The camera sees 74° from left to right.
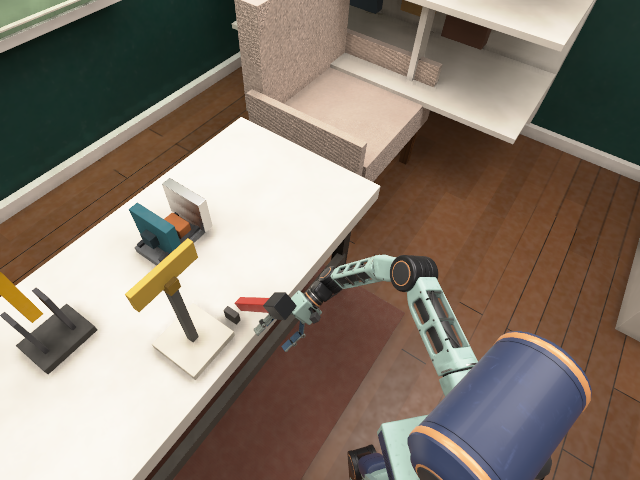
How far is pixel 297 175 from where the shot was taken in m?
1.838

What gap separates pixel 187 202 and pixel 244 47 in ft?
3.555

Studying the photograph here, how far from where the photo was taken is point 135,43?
2875mm

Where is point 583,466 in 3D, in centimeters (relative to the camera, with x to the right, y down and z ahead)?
(119.4, 102.6, 192.5)

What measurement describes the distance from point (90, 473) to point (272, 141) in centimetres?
141.8

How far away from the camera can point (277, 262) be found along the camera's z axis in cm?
156.1

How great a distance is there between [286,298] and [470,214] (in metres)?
1.992

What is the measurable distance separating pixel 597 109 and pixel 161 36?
314.2 centimetres

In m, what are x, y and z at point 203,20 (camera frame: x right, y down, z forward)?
(-0.896, -1.688, 3.267)

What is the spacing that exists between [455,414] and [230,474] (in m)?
1.703

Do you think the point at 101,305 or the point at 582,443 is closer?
the point at 101,305

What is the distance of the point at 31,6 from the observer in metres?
2.159

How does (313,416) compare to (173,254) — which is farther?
(313,416)

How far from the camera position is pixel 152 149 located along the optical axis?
3.065 m

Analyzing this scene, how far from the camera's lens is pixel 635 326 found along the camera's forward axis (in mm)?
2261

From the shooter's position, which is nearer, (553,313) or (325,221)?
(325,221)

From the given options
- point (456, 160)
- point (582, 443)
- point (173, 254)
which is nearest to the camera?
point (173, 254)

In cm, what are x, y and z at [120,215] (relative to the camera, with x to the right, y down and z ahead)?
(-78.0, -9.6, 166.1)

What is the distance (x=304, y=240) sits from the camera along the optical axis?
1627 mm

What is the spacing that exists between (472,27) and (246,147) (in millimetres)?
1709

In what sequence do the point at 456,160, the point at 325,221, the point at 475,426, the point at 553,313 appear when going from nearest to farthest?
the point at 475,426 < the point at 325,221 < the point at 553,313 < the point at 456,160

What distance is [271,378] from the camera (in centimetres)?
208.9

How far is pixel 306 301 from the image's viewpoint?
1299 millimetres
